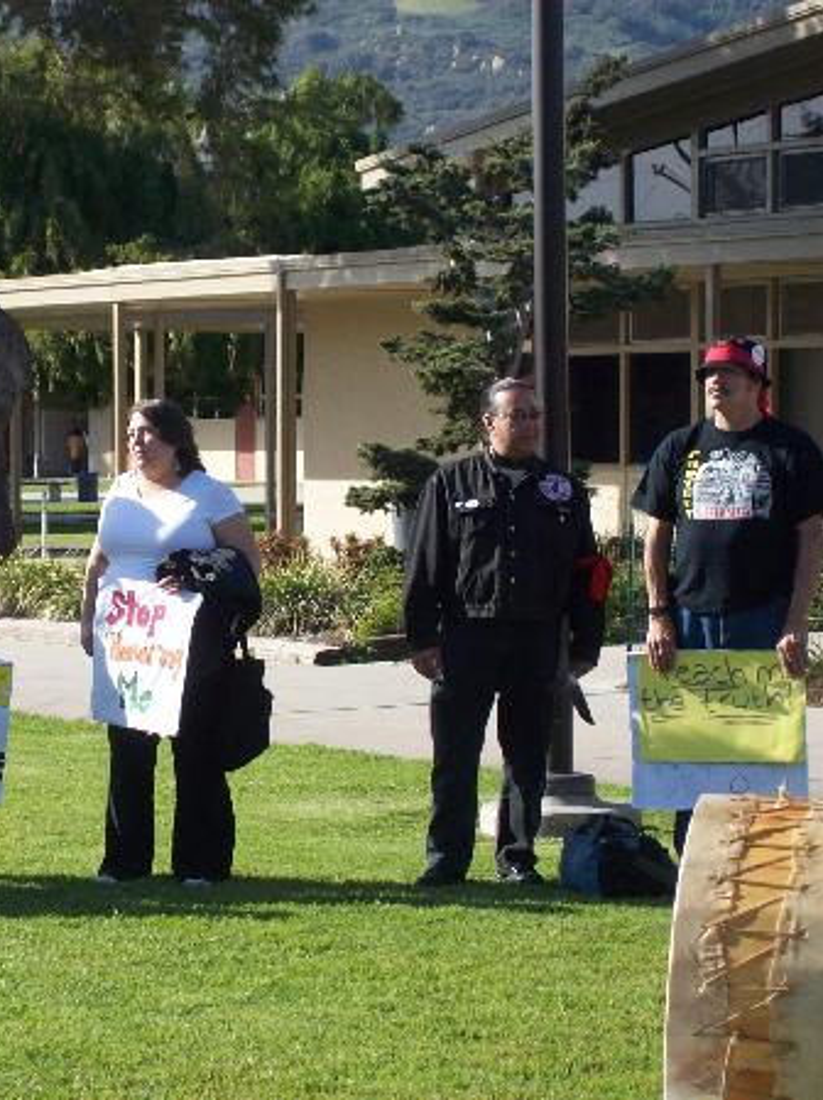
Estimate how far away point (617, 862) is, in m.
8.969
